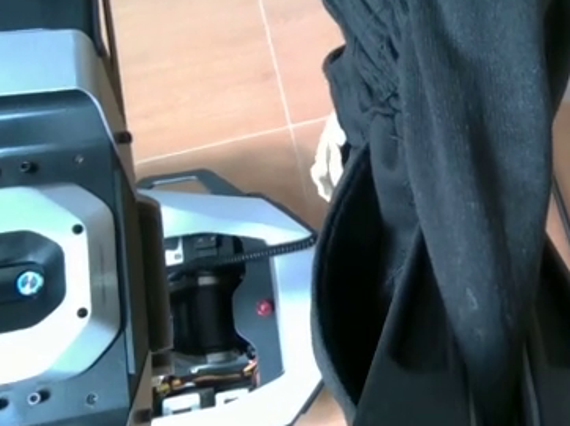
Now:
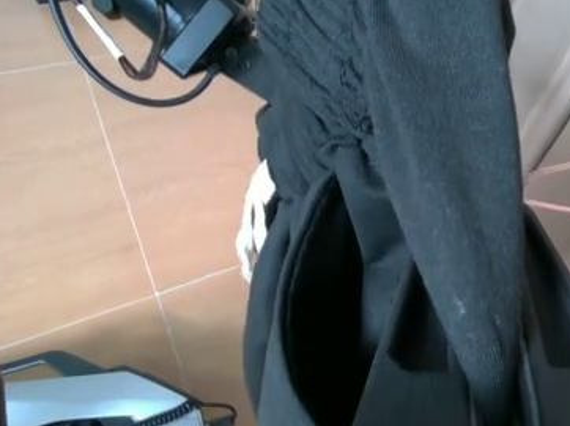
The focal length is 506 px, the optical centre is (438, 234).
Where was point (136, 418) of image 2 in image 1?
[268, 242]
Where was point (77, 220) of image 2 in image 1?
[223, 43]
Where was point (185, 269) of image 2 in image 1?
[317, 105]
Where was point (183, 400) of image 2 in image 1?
[307, 234]
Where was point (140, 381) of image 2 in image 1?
[273, 210]
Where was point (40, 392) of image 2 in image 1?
[192, 204]
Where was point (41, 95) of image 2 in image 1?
out of view
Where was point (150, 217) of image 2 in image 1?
[288, 47]
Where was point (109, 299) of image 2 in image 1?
[249, 125]
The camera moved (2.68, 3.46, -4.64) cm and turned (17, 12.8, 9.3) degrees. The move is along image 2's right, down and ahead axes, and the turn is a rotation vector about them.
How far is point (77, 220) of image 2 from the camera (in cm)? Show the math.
Match in image 1: (223, 43)
Lens distortion: too large to triangulate
Depth ≈ 131.0 cm
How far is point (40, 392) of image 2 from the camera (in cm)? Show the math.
Match in image 1: (192, 204)
Lens distortion: too large to triangulate
Depth ≈ 92.7 cm
